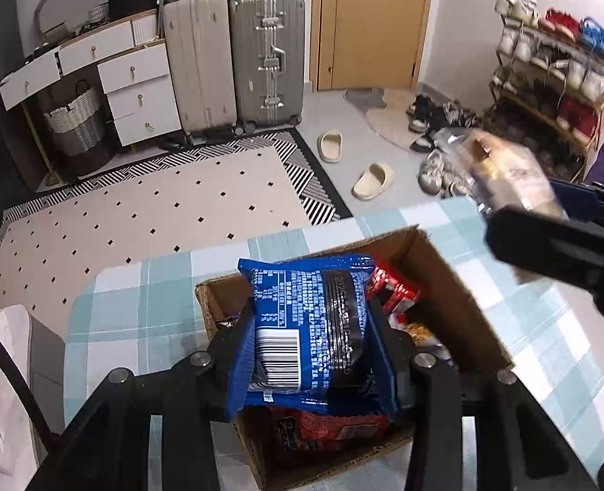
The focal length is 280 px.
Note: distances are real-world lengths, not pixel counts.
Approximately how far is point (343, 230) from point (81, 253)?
1.362 metres

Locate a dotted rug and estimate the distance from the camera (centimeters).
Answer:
(137, 216), 127.5 centimeters

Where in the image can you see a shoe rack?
(556, 83)

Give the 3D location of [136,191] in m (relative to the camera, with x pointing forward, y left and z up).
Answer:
(1.398, 0.950, 0.296)

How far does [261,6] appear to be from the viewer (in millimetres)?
1166

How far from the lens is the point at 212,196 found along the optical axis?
4.457 ft

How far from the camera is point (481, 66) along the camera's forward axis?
5.573 ft

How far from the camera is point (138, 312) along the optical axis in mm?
360

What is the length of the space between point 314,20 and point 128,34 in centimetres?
146.9

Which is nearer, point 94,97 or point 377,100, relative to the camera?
point 94,97

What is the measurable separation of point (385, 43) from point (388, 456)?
284.4 cm

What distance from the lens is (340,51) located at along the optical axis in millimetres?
2030

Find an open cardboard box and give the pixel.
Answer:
(454, 292)

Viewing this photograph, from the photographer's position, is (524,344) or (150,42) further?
(150,42)

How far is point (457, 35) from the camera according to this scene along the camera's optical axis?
1768mm

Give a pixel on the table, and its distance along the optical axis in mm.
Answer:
(146,303), 370 mm

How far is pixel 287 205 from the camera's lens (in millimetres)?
1320

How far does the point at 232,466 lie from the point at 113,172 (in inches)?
74.36

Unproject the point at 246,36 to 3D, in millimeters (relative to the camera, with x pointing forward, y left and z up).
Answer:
(1298, 342, 1219)

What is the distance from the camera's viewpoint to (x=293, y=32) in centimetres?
135.1

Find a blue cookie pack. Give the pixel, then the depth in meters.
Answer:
(308, 334), 0.107 meters

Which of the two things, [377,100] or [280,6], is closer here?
[280,6]
